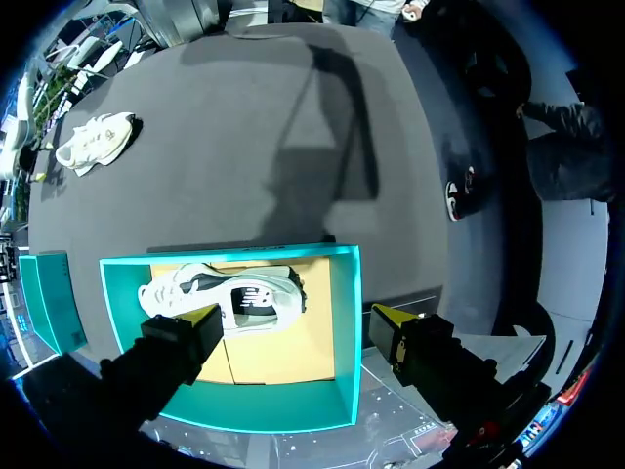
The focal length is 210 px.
Find the depth of the surface at (418, 139). -> About 38.3 centimeters.
If I'm looking through this camera, how far away is the surface at (226, 69)? -> About 34.1 centimeters.
Estimate how far from the lens the surface at (216, 224) is. -> About 34.3 centimeters.
